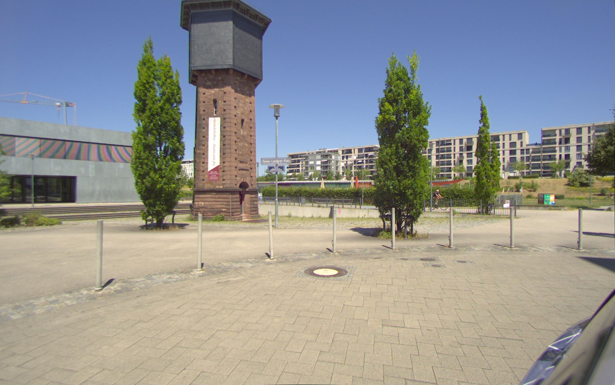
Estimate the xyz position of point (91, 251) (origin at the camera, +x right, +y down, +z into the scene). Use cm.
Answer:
(-475, 135, 712)

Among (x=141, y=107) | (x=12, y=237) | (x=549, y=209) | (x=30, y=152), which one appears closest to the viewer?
(x=12, y=237)

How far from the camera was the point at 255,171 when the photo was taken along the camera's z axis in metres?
28.6

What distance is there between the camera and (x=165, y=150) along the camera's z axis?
40.6 ft

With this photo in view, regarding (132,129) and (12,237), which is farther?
(132,129)

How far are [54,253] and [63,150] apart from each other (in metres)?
35.1

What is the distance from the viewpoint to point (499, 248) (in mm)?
7678

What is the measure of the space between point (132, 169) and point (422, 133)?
33.3 feet

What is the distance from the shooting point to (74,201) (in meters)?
37.4

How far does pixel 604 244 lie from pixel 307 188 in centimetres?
3942

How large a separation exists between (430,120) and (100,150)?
38920 mm

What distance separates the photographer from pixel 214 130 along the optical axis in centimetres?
2664

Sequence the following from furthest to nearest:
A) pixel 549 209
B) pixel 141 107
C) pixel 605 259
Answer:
pixel 549 209 > pixel 141 107 > pixel 605 259

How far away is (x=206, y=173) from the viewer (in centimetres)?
2657

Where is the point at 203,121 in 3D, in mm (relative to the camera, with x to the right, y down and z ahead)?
(-8413, -5443, 26759)

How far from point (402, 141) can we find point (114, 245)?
8.36 metres

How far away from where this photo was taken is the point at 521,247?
7857 millimetres

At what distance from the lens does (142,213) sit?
1163 centimetres

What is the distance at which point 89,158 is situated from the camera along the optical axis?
36207mm

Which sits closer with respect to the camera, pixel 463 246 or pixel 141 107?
pixel 463 246

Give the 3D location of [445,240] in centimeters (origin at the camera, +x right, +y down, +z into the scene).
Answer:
(394, 138, 882)

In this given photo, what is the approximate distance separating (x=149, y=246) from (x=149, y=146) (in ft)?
15.3
